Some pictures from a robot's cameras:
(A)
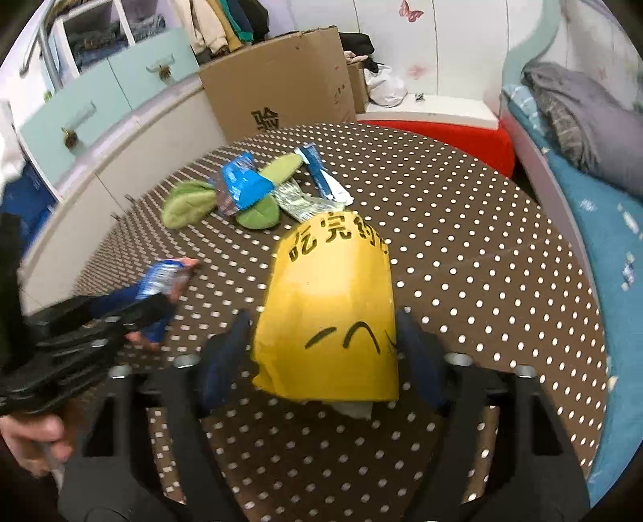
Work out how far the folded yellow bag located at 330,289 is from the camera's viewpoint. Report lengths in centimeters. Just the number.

9.2

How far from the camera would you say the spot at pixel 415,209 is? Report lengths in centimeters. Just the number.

17.0

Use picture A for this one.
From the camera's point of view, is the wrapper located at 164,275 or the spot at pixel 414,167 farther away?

spot at pixel 414,167

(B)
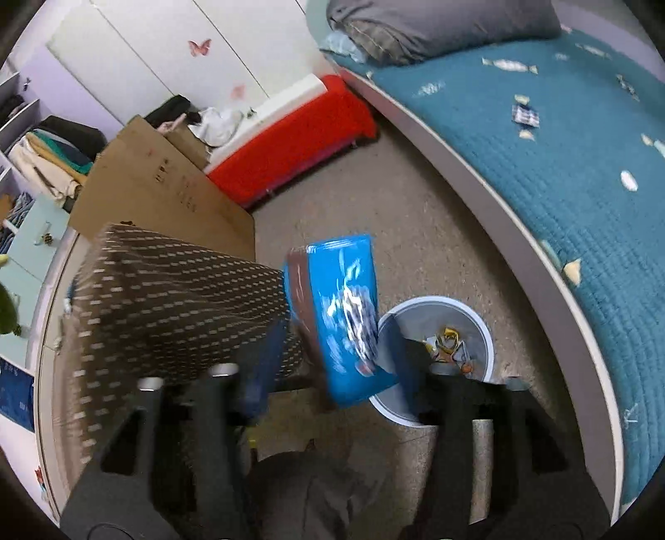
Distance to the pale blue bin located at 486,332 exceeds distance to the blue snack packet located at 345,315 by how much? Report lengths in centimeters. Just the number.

26.5

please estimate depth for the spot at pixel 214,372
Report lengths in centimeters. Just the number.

7.1

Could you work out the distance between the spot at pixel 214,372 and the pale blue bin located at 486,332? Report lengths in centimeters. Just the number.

44.0

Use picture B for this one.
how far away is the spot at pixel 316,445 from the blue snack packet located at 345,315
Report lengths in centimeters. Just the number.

79.1

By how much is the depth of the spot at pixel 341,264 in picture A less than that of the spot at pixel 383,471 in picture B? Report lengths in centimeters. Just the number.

42.4

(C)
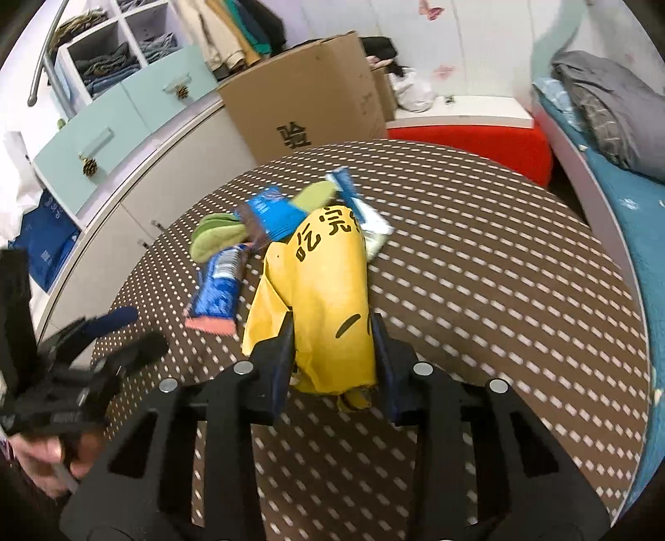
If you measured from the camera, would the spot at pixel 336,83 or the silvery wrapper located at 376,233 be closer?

silvery wrapper located at 376,233

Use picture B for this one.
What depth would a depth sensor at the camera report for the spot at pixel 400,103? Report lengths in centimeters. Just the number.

56.8

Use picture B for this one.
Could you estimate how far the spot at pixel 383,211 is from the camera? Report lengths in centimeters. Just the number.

94.9

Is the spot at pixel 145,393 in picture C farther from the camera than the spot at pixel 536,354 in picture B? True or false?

False.

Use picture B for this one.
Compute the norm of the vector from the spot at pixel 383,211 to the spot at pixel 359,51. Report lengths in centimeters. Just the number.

67.7

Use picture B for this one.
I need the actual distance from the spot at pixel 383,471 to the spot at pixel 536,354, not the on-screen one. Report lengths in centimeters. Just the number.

52.6

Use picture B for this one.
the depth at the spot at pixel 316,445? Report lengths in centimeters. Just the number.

64.6

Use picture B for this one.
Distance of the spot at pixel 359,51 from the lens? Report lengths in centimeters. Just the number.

77.8

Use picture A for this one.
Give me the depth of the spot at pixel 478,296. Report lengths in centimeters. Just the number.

12.0

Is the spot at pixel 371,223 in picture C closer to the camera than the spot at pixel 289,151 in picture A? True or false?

True.

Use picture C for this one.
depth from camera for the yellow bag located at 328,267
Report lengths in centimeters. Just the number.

10.6

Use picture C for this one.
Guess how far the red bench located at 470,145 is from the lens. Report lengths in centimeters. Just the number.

92.9

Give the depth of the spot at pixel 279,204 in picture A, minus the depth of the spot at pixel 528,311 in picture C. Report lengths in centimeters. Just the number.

7.6

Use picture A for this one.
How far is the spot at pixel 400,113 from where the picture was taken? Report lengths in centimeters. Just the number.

97.6

